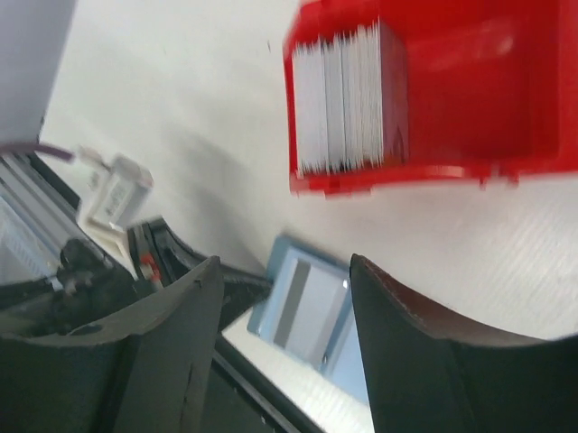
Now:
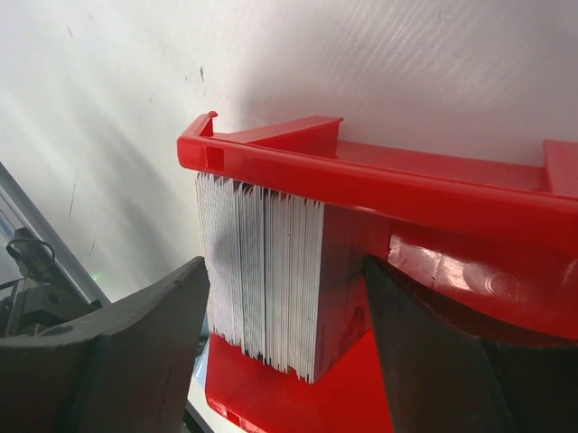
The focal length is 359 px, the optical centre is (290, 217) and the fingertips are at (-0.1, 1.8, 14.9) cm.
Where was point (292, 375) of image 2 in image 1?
[367, 168]
